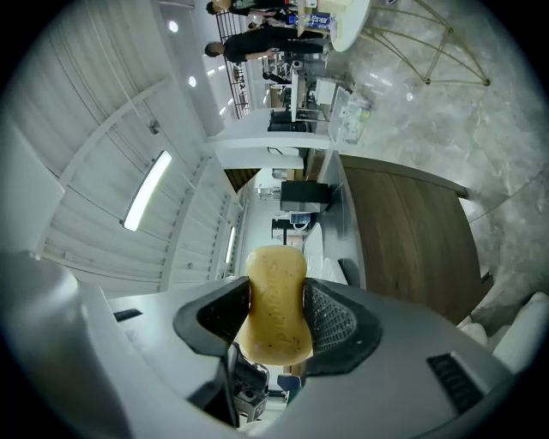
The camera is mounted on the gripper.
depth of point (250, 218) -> 4.74 meters
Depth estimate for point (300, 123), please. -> 2.74 meters
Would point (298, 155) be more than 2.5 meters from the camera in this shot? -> yes
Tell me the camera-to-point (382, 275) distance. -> 0.16 meters
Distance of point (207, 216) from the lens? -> 3.18 meters
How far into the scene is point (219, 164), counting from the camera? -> 3.15 meters
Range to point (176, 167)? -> 1.97 meters
